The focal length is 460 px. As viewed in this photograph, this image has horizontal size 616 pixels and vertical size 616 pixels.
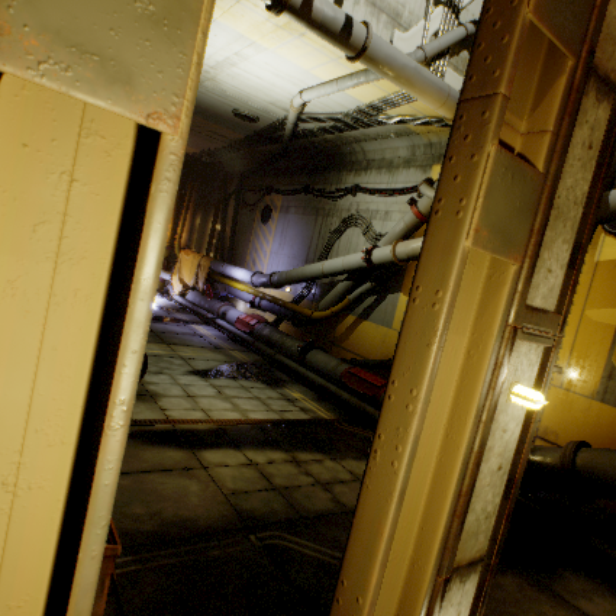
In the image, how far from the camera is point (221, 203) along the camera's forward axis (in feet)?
77.6

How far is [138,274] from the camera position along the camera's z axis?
1398 mm

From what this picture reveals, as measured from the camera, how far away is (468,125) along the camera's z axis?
7.00 ft

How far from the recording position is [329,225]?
15.8 m

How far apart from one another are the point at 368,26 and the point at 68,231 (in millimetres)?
7601

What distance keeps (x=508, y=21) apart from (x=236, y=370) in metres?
11.1

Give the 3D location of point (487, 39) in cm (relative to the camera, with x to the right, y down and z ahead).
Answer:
(84, -124, 212)

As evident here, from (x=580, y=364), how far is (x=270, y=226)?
13.8 meters

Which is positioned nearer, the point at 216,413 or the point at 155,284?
the point at 155,284

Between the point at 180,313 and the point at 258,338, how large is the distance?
500 centimetres

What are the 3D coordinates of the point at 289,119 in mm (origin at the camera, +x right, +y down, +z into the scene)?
(-452, -5228, 13246)

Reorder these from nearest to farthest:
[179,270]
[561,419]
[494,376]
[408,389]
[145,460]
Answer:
[408,389] < [494,376] < [145,460] < [561,419] < [179,270]

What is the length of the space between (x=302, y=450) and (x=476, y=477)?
571 cm

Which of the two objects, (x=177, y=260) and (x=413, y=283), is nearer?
(x=413, y=283)

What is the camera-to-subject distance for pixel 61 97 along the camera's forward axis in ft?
4.52

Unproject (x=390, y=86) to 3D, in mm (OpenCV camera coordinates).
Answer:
(1783, -4660, 9798)

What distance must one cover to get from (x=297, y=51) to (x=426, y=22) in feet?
8.39

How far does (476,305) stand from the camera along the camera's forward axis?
2451mm

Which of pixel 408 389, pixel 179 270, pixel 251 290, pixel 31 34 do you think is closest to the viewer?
pixel 31 34

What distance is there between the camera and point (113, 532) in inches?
105

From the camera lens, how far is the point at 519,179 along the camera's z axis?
2.16m

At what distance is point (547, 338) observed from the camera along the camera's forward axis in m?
2.64

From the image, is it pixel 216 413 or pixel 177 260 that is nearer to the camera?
pixel 216 413
